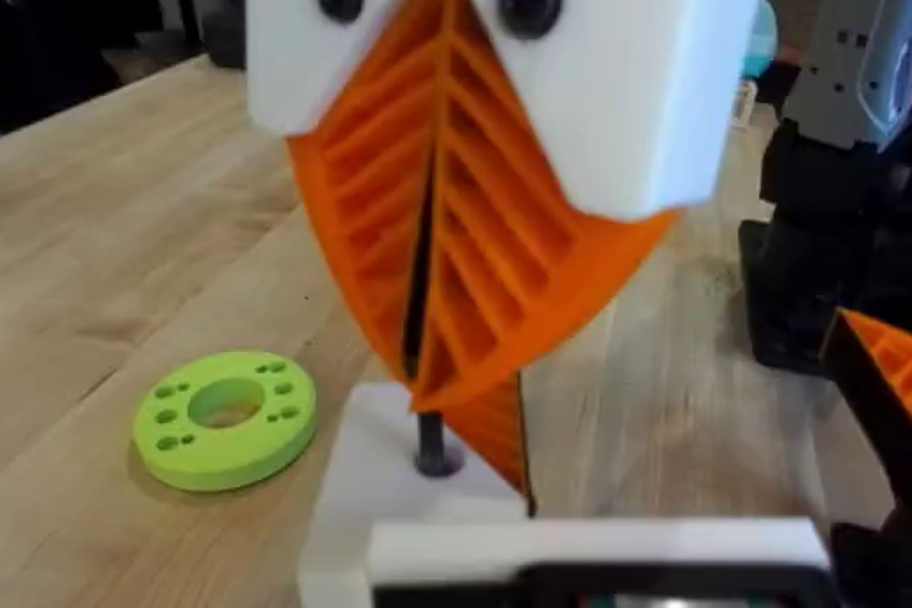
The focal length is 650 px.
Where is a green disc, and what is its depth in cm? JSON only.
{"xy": [224, 415], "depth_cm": 35.5}
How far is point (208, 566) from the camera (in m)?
0.288
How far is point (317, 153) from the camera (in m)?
0.142
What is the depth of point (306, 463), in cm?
33.8
